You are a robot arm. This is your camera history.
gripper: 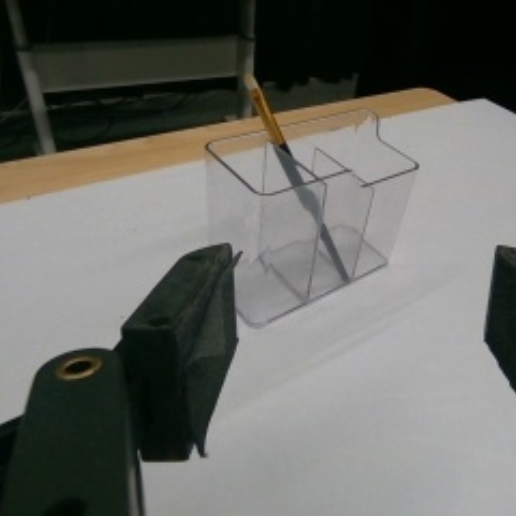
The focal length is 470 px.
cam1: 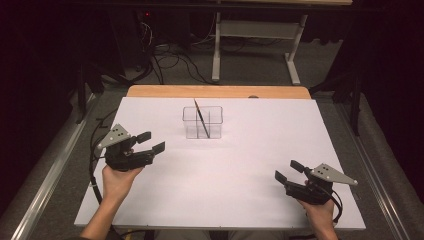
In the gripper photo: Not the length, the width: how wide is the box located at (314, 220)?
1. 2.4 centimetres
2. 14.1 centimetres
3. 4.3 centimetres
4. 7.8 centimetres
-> 2.
